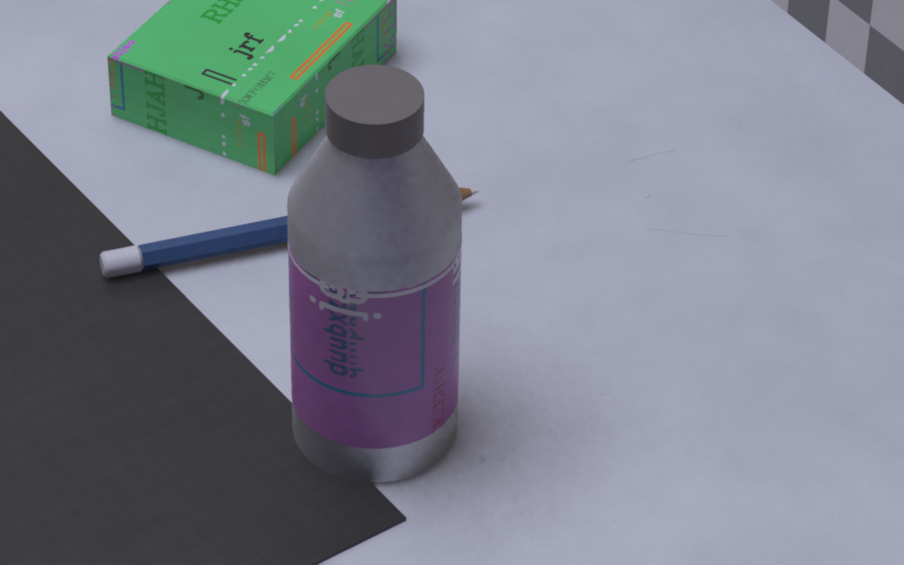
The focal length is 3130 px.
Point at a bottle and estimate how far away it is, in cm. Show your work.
Pixel: (374, 285)
Endpoints: (288, 273), (460, 273)
Apparent size = 460 - 288 = 172 px
Physical size ≈ 5.4 cm
Depth = focal length · physical size / apparent size = 3130 · 5.4 / 172 = 98.3 cm
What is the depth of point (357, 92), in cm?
94.1
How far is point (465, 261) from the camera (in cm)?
109.6
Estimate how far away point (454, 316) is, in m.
0.98
